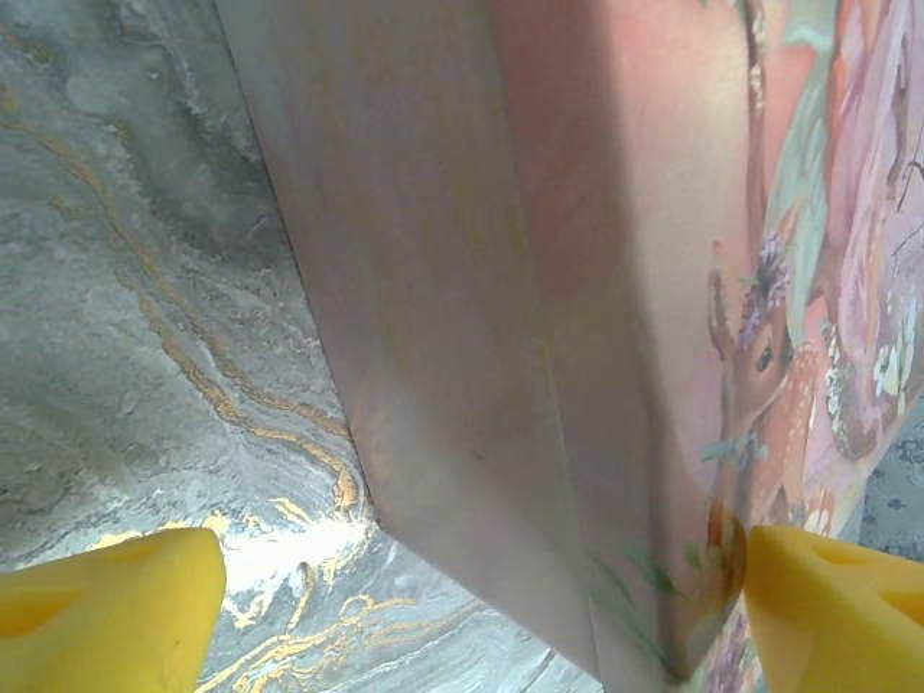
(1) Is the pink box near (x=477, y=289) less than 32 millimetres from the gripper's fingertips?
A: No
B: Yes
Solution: A
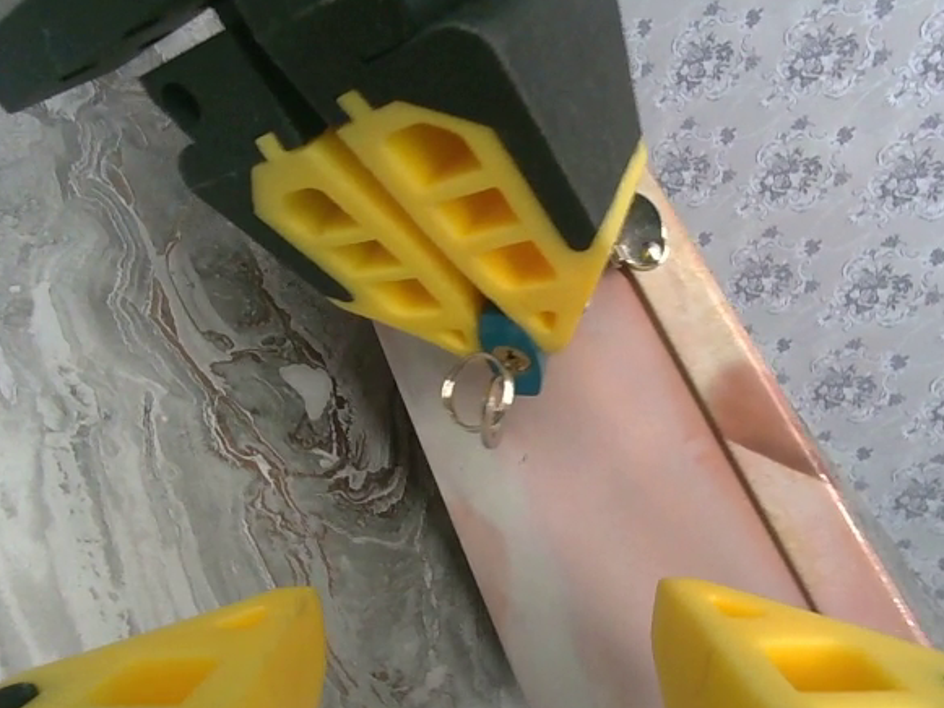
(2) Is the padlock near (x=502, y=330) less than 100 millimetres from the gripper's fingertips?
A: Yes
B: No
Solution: A
